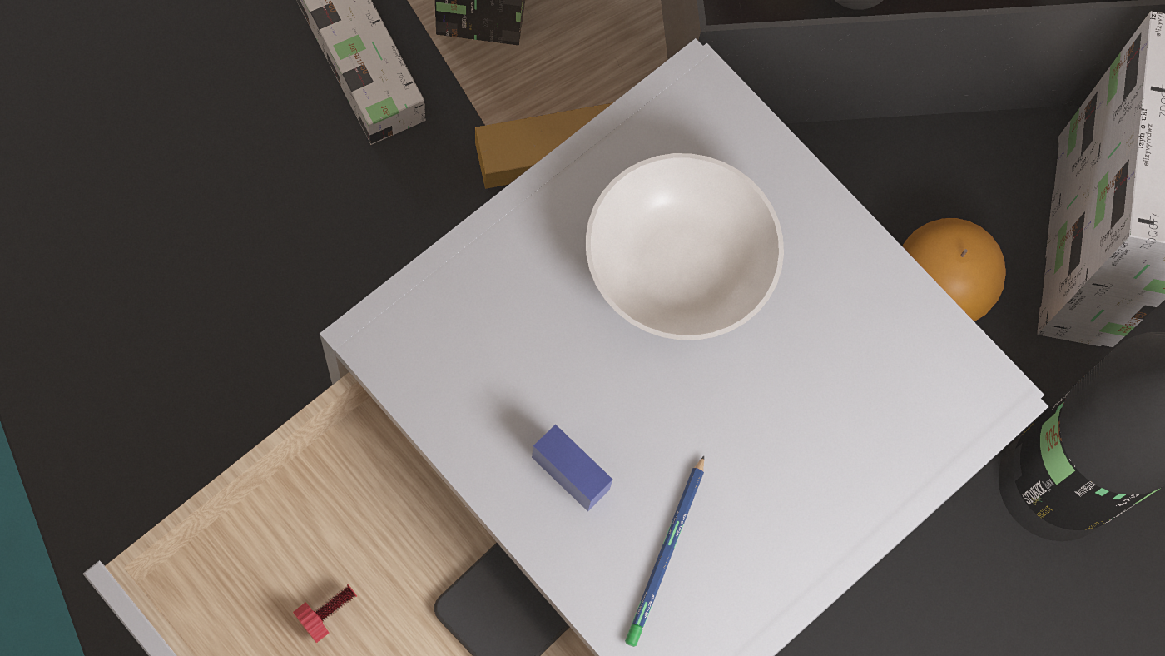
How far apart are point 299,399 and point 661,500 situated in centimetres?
37.5

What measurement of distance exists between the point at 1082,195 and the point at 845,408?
1.129 feet

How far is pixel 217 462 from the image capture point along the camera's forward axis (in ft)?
4.540

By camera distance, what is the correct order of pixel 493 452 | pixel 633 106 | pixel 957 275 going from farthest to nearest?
pixel 957 275 > pixel 633 106 > pixel 493 452

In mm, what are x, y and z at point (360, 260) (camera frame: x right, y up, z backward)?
(-167, 51, -1437)

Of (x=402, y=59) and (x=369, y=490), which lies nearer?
(x=369, y=490)

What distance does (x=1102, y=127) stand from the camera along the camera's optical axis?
4.490ft

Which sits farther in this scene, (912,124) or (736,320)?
(912,124)

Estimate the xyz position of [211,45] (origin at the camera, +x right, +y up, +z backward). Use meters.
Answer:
(-0.289, 0.220, -1.484)

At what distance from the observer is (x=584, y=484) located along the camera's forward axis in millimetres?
1102

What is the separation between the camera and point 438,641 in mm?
1176

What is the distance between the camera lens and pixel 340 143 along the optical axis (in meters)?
1.465

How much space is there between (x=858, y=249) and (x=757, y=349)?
0.093 meters

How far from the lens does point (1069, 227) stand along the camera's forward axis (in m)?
1.409

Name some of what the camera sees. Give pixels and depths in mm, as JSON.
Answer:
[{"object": "box", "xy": [1110, 201], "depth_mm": 1308}, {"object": "bowl", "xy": [684, 246], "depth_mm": 1176}]

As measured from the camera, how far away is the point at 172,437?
4.552ft

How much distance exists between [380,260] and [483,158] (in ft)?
0.360

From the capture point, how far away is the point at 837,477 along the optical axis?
3.744ft
